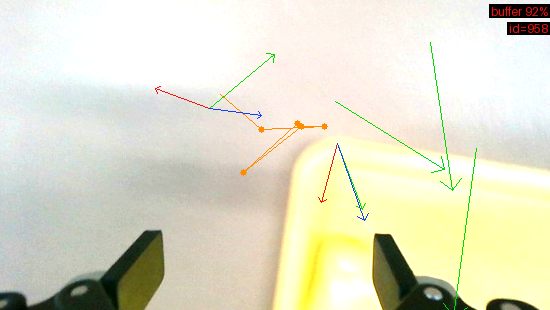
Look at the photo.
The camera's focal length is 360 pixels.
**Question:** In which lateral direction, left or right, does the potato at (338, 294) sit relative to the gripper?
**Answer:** Right.

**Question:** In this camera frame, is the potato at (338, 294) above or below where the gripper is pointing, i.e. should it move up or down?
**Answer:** Down.

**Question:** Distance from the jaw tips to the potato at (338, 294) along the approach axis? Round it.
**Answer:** 0.11 m.

